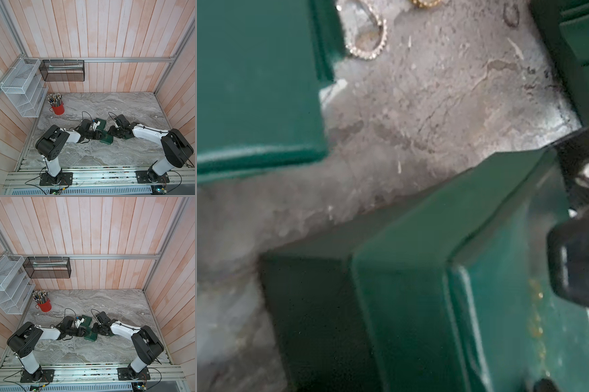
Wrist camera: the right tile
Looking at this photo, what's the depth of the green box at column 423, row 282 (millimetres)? 74 mm or so.
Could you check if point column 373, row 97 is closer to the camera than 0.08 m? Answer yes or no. no
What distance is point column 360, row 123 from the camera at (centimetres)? 12.1 cm, roughly.
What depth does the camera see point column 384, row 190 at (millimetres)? I'd say 126 mm.
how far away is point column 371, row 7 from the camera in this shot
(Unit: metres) I'd say 0.125 m.
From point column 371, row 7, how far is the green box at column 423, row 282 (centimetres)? I'd say 8.2 cm.
